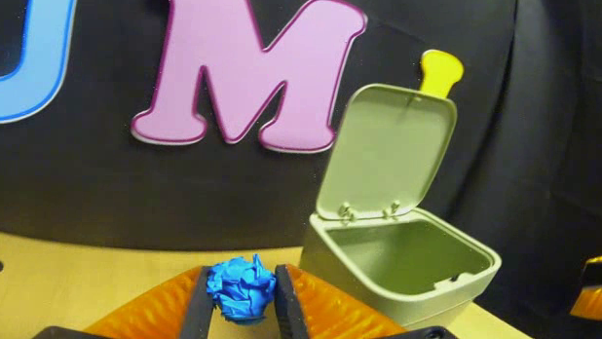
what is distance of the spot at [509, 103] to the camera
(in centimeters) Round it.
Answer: 81 cm
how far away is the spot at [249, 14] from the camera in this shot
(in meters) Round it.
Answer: 0.40 m
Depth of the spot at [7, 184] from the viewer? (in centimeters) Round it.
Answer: 35 cm
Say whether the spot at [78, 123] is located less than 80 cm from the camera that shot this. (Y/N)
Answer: Y
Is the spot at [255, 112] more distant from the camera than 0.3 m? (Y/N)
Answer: Y
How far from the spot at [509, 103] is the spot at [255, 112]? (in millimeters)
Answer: 827 mm
